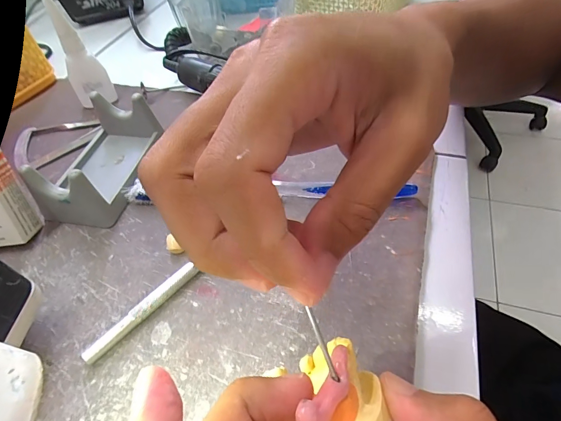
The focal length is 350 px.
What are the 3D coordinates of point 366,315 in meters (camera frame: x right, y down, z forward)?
(0.044, 0.054, 0.179)

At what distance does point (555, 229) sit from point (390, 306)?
1272 mm

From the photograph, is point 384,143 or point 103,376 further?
point 103,376

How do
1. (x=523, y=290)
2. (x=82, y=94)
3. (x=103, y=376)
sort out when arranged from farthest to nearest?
(x=523, y=290), (x=82, y=94), (x=103, y=376)

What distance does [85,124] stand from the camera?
0.305 metres

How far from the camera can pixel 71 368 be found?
6.75 inches

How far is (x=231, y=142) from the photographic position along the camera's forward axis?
84mm

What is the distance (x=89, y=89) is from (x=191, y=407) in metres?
0.285

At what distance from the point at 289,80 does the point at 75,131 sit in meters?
0.280

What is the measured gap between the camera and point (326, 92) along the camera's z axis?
0.097 meters

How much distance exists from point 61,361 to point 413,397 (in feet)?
0.545

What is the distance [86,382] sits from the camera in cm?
16.7

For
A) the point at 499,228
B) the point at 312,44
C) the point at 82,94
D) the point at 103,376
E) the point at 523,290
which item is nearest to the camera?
the point at 312,44

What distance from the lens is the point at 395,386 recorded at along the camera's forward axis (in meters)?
0.114

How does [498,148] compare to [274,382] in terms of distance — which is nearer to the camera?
[274,382]

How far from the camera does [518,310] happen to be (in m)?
0.961

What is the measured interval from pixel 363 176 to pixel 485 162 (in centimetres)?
134.9

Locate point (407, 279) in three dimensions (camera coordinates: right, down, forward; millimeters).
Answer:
(70, 38, 190)

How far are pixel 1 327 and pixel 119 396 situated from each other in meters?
0.059

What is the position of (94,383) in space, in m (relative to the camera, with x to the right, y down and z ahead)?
(-0.089, 0.083, 0.166)

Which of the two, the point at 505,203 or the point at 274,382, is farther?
the point at 505,203

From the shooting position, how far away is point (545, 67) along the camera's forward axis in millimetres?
264

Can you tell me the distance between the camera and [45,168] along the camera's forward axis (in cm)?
27.4
